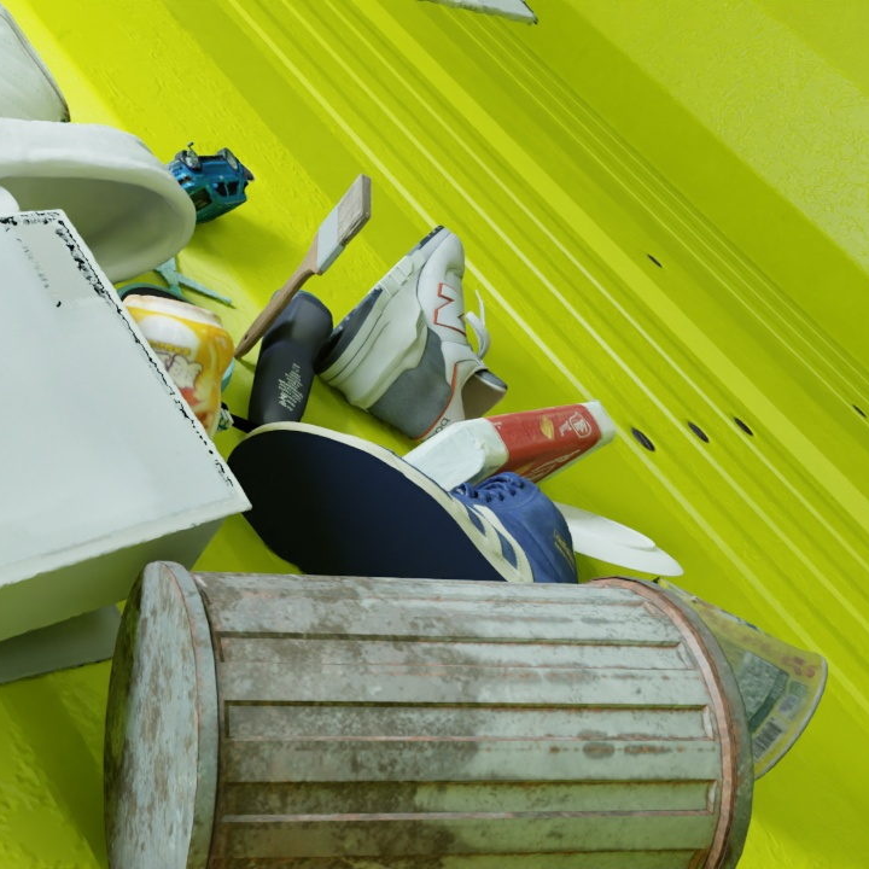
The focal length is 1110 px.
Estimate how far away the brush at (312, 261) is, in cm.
66.8
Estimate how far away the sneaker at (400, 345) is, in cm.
81.9
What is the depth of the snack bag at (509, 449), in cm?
75.6
